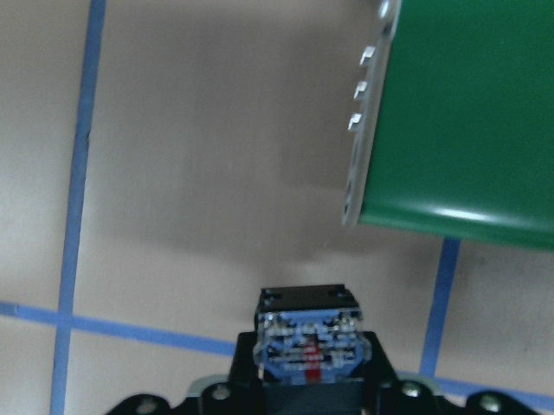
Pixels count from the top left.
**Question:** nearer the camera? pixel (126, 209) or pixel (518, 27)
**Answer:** pixel (518, 27)

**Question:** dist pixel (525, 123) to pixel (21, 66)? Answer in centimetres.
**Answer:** 28.7 cm

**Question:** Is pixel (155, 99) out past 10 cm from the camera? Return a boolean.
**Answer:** true

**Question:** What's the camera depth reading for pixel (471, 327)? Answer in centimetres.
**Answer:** 25.2 cm

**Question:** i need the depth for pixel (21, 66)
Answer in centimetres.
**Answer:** 25.3 cm

